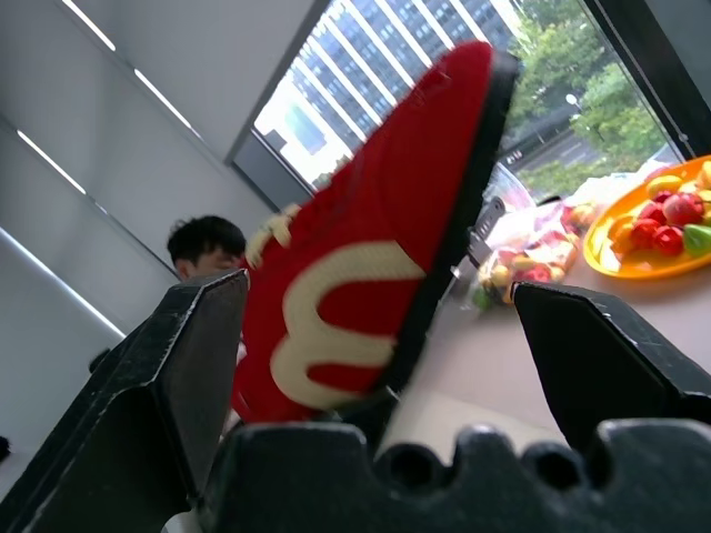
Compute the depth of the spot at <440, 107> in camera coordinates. around 4.8 inches
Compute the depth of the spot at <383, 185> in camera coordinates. around 5.0 inches
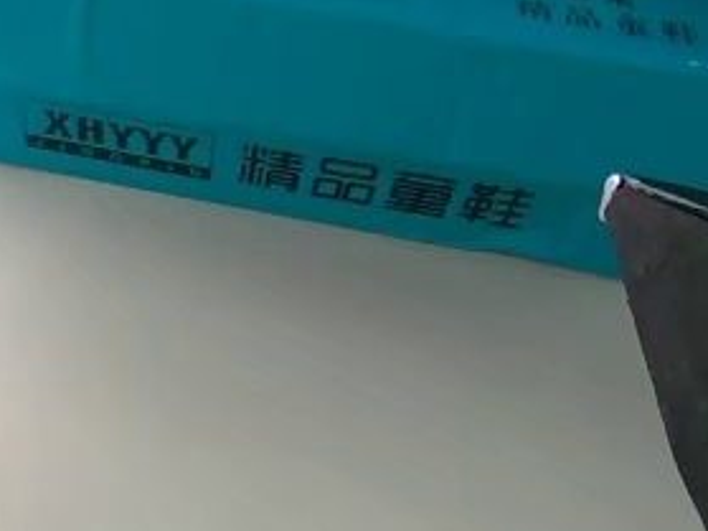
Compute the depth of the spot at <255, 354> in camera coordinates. around 10.0 inches
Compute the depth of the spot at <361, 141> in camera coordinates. around 9.8 inches
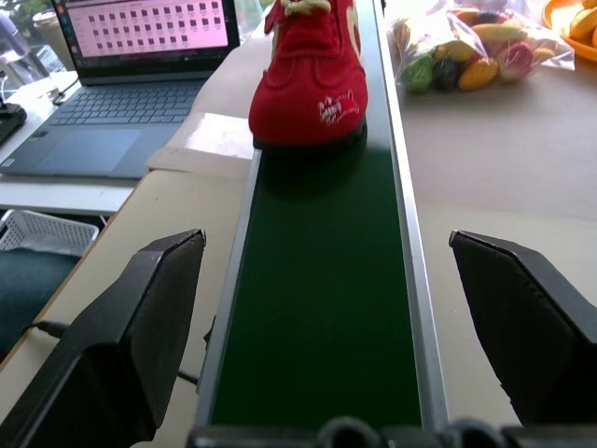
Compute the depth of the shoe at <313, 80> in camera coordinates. around 7.1 inches
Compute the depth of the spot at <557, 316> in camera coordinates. around 2.5 inches
